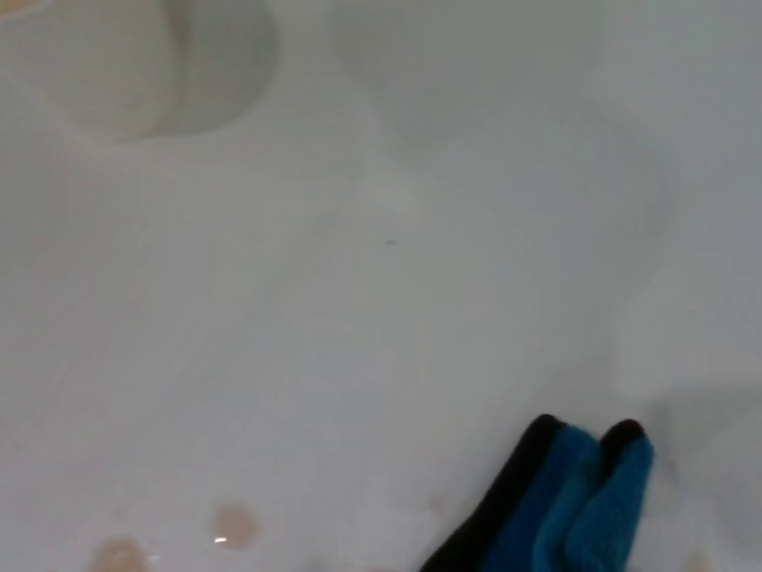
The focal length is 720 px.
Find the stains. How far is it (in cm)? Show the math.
Location: (235, 524)
Edge pixels: (235, 503), (235, 548)
Size in pixels = 548 - 503 = 45 px
Actual size ≈ 1.4 cm
Distance from the camera = focal length × actual size / size in pixels = 720 × 1.4 / 45 = 22.4 cm
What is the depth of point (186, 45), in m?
0.273
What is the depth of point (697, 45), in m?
0.258
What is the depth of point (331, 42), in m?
0.271
